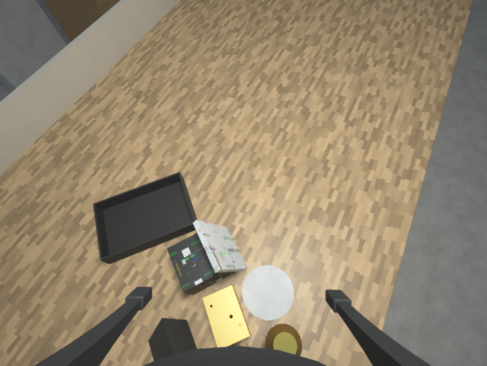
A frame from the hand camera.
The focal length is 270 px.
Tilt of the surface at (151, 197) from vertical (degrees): 90
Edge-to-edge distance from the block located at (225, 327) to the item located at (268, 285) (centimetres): 0.8
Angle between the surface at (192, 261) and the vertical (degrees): 90
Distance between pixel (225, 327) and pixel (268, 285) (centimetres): 10.0
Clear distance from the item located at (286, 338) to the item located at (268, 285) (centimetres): 0.8
